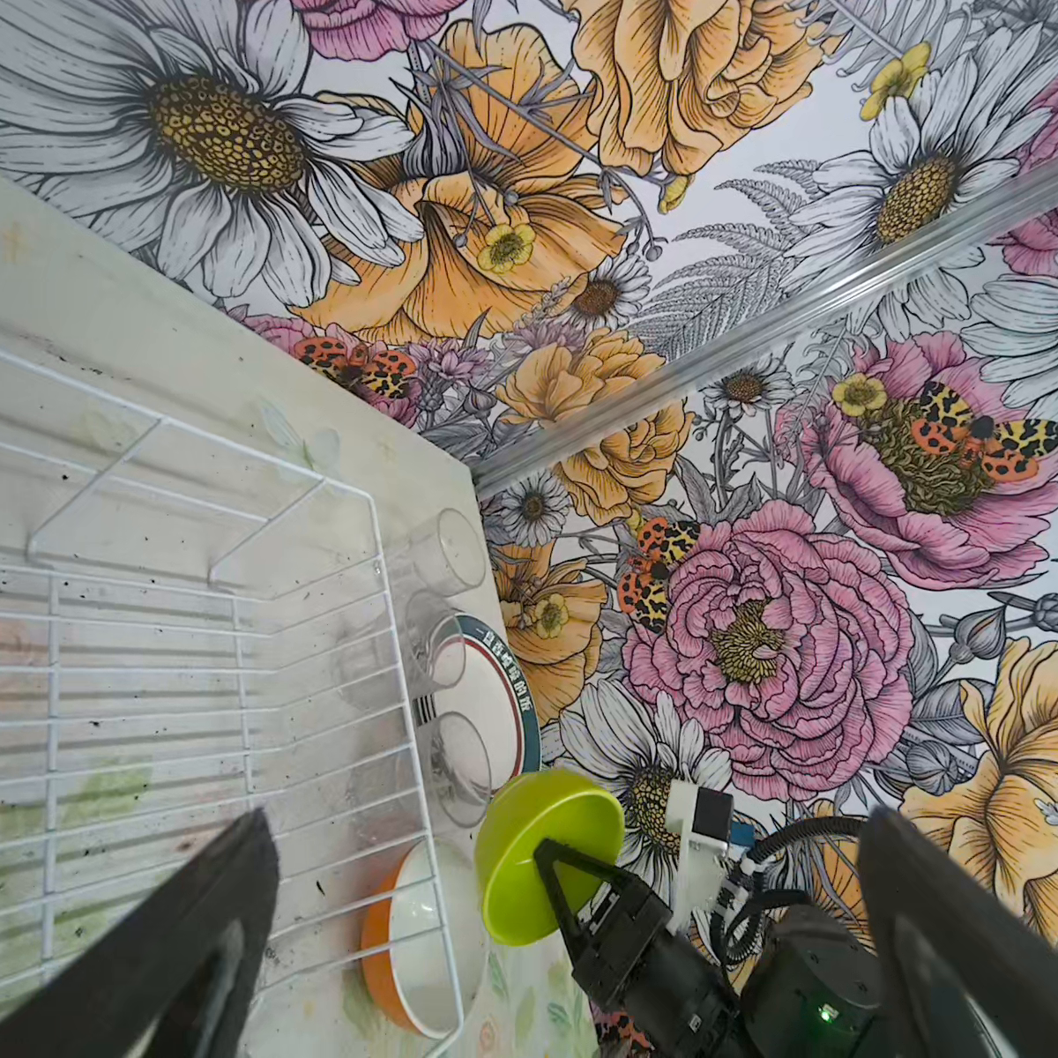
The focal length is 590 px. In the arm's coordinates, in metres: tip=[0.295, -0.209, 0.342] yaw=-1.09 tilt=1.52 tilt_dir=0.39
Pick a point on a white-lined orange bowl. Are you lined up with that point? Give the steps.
White-lined orange bowl: at (377, 935)
Spot straight below the gripper: left of the picture
Error right in the picture ≈ 0.260 m
Error up in the picture ≈ 0.153 m
Picture right, in the arm's axes = (cos(yaw), sin(yaw)) = (cos(-1.09), sin(-1.09)) = (0.462, -0.887)
Picture up, in the arm's axes = (-sin(yaw), cos(yaw)) = (0.887, 0.462)
Move = error right · picture right + error up · picture up = 0.260 · (0.462, -0.887) + 0.153 · (0.887, 0.462) = (0.256, -0.160) m
Goal = tip + move = (0.295, -0.209) + (0.256, -0.160) = (0.551, -0.369) m
Length of the move = √(0.256² + (-0.160)²) = 0.302 m
Lined up (within 0.02 m)? 0.302 ≥ 0.02, so no
